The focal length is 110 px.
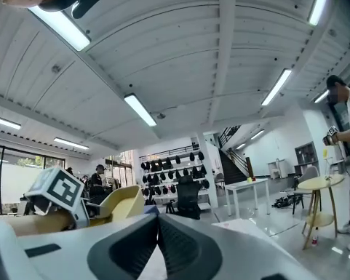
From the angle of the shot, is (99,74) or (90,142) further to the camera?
(90,142)

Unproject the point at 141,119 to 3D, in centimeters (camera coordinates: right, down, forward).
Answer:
(-97.9, -61.4, 311.2)

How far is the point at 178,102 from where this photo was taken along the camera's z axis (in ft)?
9.298

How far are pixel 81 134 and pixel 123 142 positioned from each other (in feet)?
5.677

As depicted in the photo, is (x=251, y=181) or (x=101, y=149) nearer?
(x=251, y=181)

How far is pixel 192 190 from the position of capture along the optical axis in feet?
6.566

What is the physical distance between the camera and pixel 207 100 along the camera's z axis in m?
2.944

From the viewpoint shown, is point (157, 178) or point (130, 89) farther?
point (157, 178)

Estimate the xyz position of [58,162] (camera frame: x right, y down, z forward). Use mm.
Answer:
(-4960, 768, 3080)

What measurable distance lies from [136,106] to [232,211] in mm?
3471

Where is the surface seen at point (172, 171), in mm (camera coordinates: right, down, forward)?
(-53, 951, 3259)

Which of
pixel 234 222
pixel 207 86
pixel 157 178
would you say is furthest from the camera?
pixel 157 178

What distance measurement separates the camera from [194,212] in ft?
5.762

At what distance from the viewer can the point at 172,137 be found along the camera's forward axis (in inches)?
168.63

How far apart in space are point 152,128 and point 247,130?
4269 mm

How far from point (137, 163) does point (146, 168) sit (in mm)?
1653

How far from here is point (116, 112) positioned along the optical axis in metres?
2.558

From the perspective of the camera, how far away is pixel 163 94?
2431mm

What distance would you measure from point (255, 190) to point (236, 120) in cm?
260.8

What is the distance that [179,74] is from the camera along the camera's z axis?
203.4 cm

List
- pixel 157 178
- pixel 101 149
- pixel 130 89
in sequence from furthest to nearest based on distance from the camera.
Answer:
pixel 101 149
pixel 157 178
pixel 130 89

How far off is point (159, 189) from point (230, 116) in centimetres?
355.2

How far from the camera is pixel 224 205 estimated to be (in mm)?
3066
